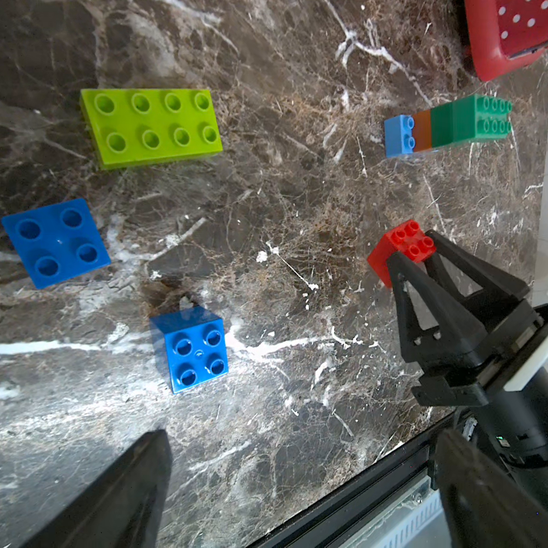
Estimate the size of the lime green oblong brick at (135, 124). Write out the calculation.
Real size ~ 6.4 cm
Edge pixels: (90, 130), (214, 114)
Size in pixels = sqrt((214 - 90)**2 + (130 - 114)**2) = 125 px
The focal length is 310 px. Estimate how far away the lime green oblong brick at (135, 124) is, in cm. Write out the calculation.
Distance = focal length * real size / size in pixels = 310 * 6.4 / 125 = 15.9 cm
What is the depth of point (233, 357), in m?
0.223
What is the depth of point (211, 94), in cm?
19.6
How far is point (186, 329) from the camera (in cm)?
16.2
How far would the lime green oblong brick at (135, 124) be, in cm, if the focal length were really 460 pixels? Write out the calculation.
Distance = focal length * real size / size in pixels = 460 * 6.4 / 125 = 23.6 cm
